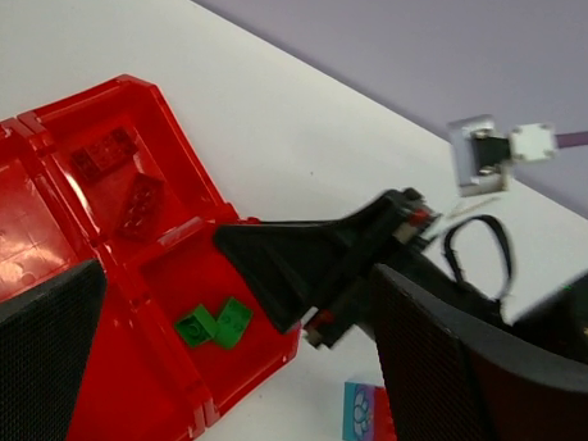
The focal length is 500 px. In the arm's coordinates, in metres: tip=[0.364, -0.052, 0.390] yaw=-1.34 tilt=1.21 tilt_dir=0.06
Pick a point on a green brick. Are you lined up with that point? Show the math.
Green brick: pixel (235, 316)
Spot straight below the gripper: (86, 330)
Gap right in the image ≈ 0.143 m
Gap up in the image ≈ 0.020 m
Image right, in the arm's axes = (cos(yaw), sin(yaw)) = (cos(-1.34), sin(-1.34)) = (0.229, -0.973)
Image up, in the arm's axes = (-sin(yaw), cos(yaw)) = (0.973, 0.229)
Move = gap right * image right + gap up * image up = 0.143 * (0.229, -0.973) + 0.020 * (0.973, 0.229) = (0.052, -0.135) m
Goal = tip + move = (0.364, -0.052) + (0.052, -0.135) = (0.416, -0.187) m
Distance to move = sqrt(0.052^2 + (-0.135)^2) = 0.145 m
Lined up (within 0.02 m)? 0.145 >= 0.02, so no
